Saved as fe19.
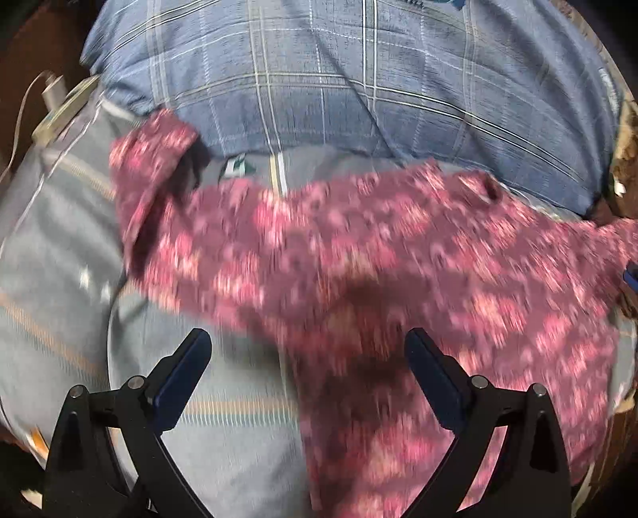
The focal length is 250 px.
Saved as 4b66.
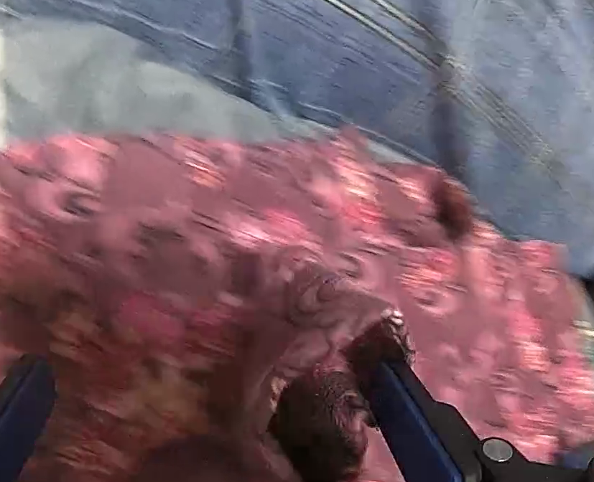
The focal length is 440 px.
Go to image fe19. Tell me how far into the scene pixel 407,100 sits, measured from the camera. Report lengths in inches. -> Its depth is about 10.2in.
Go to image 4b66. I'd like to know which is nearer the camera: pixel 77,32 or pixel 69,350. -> Pixel 69,350 is nearer the lens.
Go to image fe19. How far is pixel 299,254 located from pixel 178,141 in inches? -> They're about 8.1in apart.
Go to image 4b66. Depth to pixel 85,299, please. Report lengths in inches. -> Its depth is about 5.4in.
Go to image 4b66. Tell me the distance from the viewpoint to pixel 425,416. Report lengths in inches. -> Approximately 3.5in.
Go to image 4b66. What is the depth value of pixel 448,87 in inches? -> The camera is 11.4in from pixel 448,87.
